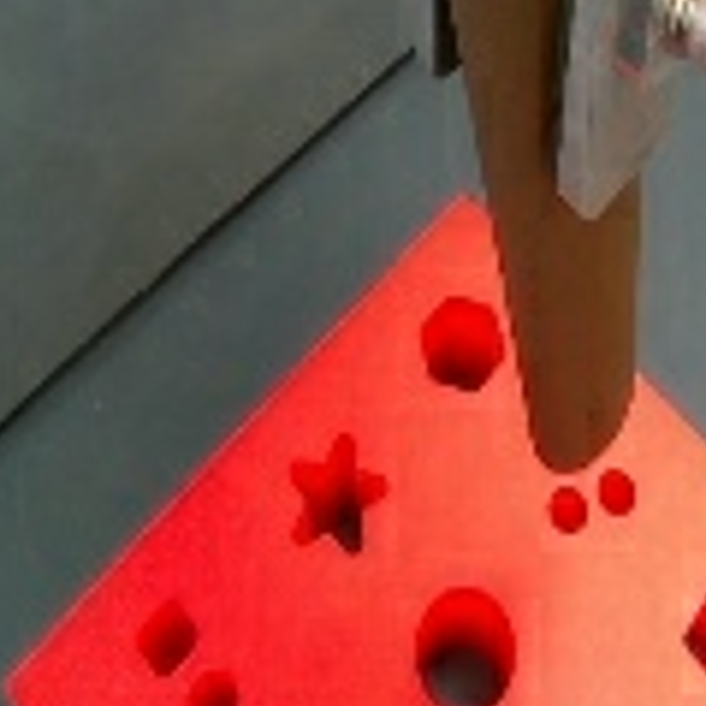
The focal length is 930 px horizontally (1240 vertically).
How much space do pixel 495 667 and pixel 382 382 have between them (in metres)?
0.094

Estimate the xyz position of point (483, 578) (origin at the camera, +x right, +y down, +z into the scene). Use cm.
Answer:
(4.8, 6.2, 34.1)

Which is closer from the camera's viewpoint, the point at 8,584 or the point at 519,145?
the point at 519,145

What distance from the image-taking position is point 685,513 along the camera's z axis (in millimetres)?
344

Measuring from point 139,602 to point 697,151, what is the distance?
1.054ft

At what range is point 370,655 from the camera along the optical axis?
13.13 inches

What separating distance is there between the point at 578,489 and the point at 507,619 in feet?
0.155

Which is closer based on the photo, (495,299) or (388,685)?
(388,685)

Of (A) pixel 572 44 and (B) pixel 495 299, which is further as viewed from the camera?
(B) pixel 495 299

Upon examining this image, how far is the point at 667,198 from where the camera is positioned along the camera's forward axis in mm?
462

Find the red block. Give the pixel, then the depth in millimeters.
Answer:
[240,608], 343 millimeters

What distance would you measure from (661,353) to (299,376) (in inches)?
6.86

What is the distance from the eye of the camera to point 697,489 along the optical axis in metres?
0.347

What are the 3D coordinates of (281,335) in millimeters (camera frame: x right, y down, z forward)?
(-32, -7, 443)

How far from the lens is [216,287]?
45.6cm

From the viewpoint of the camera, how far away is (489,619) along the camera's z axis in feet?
1.141

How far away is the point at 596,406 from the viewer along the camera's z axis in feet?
0.691

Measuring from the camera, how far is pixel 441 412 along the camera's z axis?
1.205 ft
